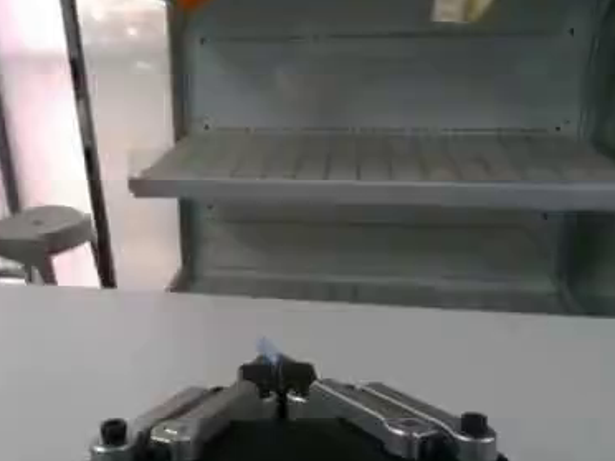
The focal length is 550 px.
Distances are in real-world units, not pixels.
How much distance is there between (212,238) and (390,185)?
0.603 m

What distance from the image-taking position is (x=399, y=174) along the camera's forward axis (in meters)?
0.999

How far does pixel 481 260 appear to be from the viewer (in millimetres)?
1336

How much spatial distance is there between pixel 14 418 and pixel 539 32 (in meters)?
1.204

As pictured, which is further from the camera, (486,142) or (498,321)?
(486,142)

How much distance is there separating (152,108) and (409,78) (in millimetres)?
563

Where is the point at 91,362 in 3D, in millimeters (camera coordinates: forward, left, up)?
(359, 148, -90)

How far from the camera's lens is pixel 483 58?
1.209m

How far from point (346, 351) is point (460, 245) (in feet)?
3.319

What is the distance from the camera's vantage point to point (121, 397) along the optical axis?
1.070 feet

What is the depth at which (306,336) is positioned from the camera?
1.286ft

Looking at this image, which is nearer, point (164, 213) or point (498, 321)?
point (498, 321)

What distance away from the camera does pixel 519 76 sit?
121.4 centimetres

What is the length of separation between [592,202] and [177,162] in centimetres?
74.7

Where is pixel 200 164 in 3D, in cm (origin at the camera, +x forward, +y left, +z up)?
(107.3, 21.1, 12.9)

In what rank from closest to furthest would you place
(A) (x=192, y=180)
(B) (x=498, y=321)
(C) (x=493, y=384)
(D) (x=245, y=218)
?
1. (C) (x=493, y=384)
2. (B) (x=498, y=321)
3. (A) (x=192, y=180)
4. (D) (x=245, y=218)

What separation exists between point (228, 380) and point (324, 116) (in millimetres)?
1021

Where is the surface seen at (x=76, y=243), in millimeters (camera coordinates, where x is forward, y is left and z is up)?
(1487, 647, -37)

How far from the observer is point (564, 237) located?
128.1cm

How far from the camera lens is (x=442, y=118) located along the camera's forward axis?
1266 mm

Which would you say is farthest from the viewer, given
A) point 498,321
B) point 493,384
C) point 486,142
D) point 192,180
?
point 486,142

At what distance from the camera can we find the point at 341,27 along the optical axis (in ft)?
3.996

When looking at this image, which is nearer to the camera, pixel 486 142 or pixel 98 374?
pixel 98 374
